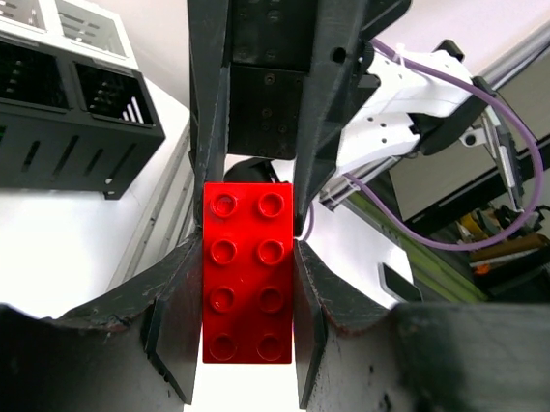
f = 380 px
Of pixel (185, 336) and the red lego at pixel (247, 273), the one with the larger depth is the red lego at pixel (247, 273).
Of pixel (158, 44) and pixel (117, 229), the one with the larger depth is pixel (158, 44).
Of pixel (331, 50) and pixel (177, 395), the one with the larger depth is pixel (331, 50).
In camera coordinates, pixel (117, 234) has a depth of 467 mm.
Pixel (83, 32) sits 481 mm from the camera.
